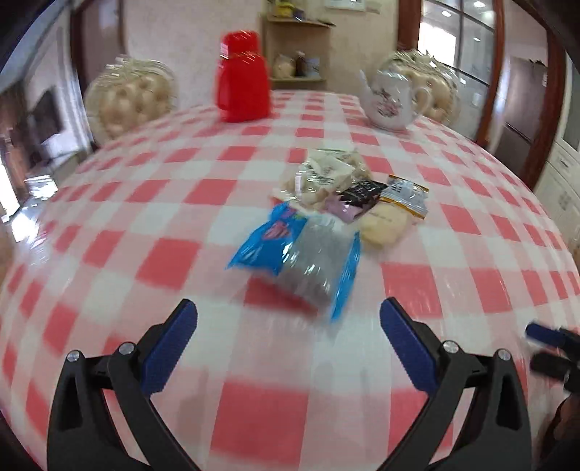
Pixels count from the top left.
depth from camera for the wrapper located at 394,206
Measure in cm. 21.9
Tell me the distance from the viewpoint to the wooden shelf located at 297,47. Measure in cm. 94.3
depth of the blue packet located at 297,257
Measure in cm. 15.0
